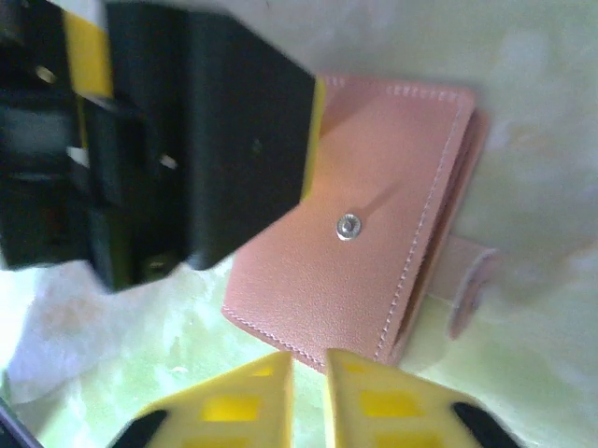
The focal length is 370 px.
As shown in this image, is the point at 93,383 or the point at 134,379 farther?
the point at 93,383

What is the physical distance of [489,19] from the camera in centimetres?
11.8

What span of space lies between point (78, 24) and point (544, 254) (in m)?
0.20

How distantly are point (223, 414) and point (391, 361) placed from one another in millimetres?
71

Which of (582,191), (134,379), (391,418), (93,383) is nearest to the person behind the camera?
(391,418)

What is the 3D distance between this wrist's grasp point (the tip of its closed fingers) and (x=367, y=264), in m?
0.05

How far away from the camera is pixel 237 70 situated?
0.254 feet

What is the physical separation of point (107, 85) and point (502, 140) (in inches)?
4.46

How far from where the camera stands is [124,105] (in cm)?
7.1

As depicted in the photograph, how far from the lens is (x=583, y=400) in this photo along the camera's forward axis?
0.10m

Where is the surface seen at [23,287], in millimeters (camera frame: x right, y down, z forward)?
(-237, 54, 306)

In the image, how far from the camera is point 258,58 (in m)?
0.08

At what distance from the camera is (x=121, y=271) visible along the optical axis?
0.08 m

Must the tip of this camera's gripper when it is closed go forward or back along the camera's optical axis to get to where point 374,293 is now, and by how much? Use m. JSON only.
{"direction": "forward", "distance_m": 0.035}

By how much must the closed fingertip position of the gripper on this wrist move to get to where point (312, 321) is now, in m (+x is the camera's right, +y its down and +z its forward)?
(0.002, 0.000, 0.046)

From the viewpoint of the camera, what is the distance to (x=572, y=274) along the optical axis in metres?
0.10

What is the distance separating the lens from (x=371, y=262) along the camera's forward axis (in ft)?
0.42

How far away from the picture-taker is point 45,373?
281 millimetres

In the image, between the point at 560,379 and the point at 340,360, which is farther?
the point at 560,379

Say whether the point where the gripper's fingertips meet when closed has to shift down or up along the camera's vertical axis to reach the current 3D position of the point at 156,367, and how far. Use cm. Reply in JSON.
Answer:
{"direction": "down", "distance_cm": 4.5}

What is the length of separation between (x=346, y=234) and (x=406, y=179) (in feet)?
0.10

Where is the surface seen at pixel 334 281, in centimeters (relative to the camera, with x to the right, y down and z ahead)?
(1.2, 2.1, 13.5)

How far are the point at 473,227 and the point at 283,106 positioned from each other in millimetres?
74

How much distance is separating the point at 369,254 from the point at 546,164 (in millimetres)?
61

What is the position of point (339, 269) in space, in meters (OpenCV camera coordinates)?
(0.014, 0.017, 0.135)

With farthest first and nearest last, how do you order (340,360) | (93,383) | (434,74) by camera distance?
(93,383)
(434,74)
(340,360)
